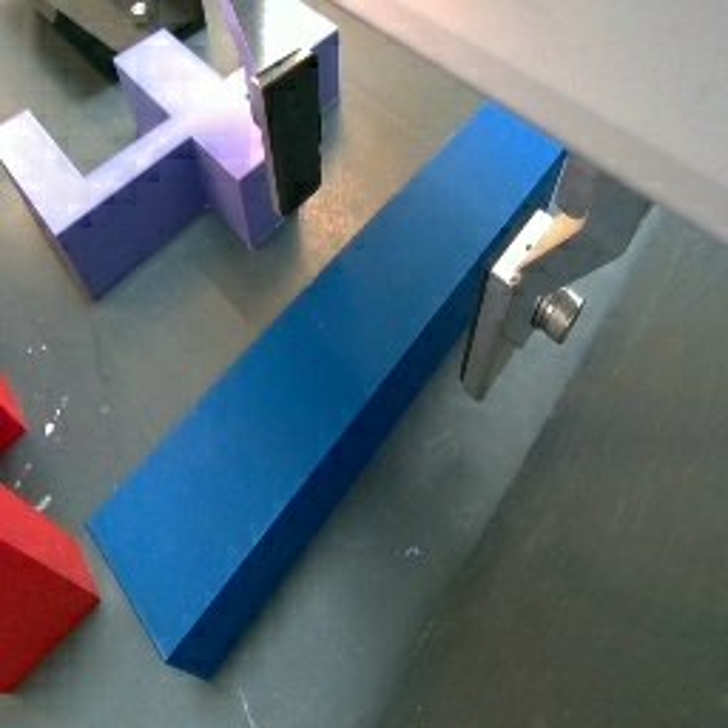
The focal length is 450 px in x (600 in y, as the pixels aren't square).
Along the camera's viewing axis, the spot at <69, 604> is 13.2 cm out.
Along the camera's viewing axis, the spot at <86, 280> is 18.5 cm out.
Along the camera's viewing axis, the spot at <160, 149> is 18.8 cm out.
Along the camera's viewing axis, the spot at <459, 692> is 11.0 cm out.
Along the camera's viewing axis, the spot at <490, 123> is 18.2 cm out.
Along the camera's viewing axis, the spot at <658, 703> is 8.4 cm out.
The range from the camera to the spot at <493, 248> is 16.0 cm.
